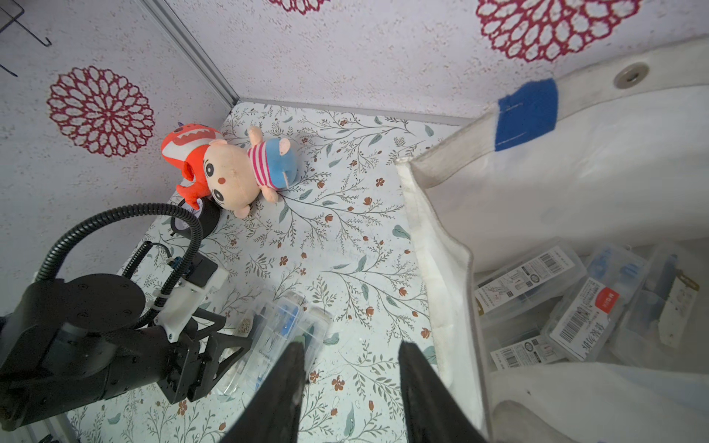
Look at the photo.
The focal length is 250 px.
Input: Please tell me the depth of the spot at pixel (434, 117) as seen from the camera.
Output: 47.5 cm
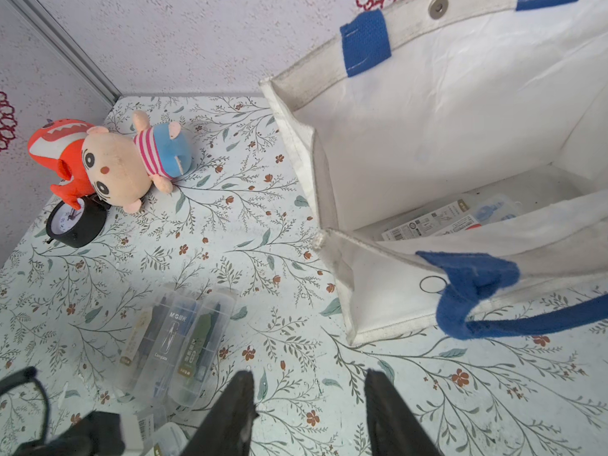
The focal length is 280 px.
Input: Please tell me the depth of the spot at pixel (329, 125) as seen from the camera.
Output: 25.3 cm
